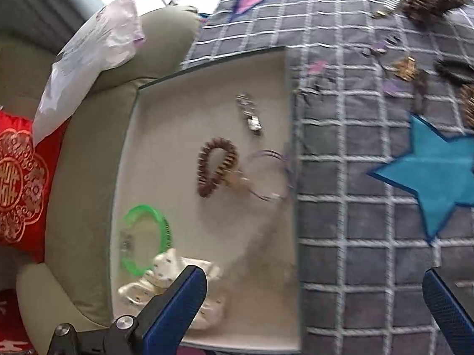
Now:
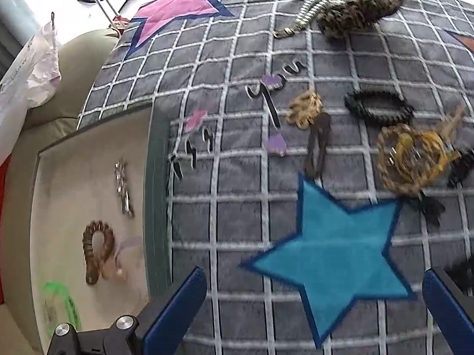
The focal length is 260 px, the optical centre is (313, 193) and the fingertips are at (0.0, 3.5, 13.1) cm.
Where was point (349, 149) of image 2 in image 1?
[441, 98]
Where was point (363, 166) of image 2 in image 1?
[452, 110]
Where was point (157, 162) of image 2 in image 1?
[291, 91]
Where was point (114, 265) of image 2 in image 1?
[238, 175]
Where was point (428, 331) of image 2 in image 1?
out of view
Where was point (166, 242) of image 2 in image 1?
[295, 156]
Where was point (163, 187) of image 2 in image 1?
[294, 112]
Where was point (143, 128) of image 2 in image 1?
[272, 66]
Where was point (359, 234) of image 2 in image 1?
[454, 156]
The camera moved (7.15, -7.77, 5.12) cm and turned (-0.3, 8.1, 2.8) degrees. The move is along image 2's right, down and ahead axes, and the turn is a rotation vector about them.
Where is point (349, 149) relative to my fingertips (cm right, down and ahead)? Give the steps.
Same point in image 1: (441, 98)
Lens distortion: too large to triangulate
Depth by eye: about 21.9 cm
Right of the camera: about 3.2 cm
Down from the camera: about -3.7 cm
Offset = (right, down, depth) - fingertips = (3.2, -3.7, 21.9) - (0.0, 3.5, 13.1) = (3.2, -7.2, 8.8) cm
Would closing now pinch that exact spot? no
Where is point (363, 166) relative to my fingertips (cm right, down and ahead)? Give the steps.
Same point in image 1: (452, 110)
Lens distortion: too large to triangulate
Depth by eye: about 21.5 cm
Right of the camera = (x - centre x) * depth / focal length = (363 - 313) * 21.5 / 260 = 4.1 cm
Down from the camera = (y - centre y) * depth / focal length = (166 - 193) * 21.5 / 260 = -2.2 cm
Offset = (right, down, depth) - fingertips = (4.1, -2.2, 21.5) - (0.0, 3.5, 13.1) = (4.1, -5.7, 8.4) cm
Would closing now pinch that exact spot? no
